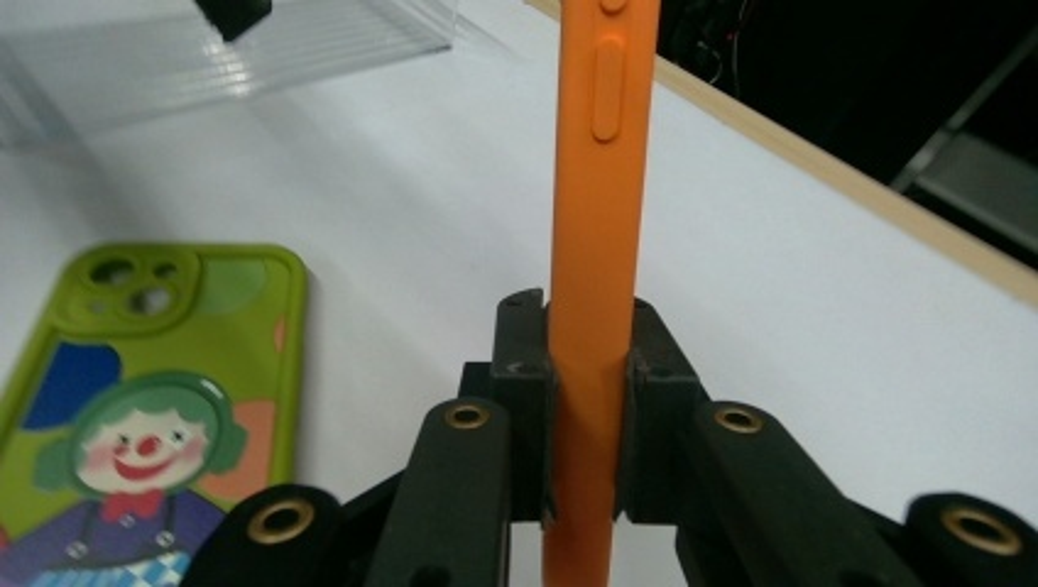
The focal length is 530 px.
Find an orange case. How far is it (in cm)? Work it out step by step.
Location: (598, 245)
Edges: (552, 291), (632, 295)
Span in pixels = sqrt((632 - 552)^2 + (295 - 291)^2) = 80 px
Actual span ≈ 1.1 cm
Depth = focal length * actual span / span in pixels = 530 * 1.1 / 80 = 7.3 cm
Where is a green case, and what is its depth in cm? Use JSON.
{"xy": [148, 377], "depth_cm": 15.8}
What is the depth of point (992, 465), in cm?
21.4
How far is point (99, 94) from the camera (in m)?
0.256
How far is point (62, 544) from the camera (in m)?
0.127
